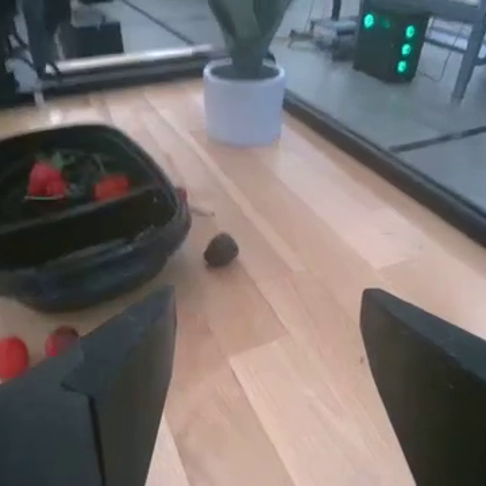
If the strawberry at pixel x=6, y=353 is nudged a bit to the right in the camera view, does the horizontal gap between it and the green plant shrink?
yes
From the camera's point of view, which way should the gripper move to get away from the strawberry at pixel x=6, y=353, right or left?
right
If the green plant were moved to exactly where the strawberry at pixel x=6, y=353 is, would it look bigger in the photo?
yes
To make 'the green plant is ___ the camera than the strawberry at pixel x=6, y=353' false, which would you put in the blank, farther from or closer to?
closer to
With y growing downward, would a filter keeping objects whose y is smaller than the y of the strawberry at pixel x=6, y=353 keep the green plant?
yes
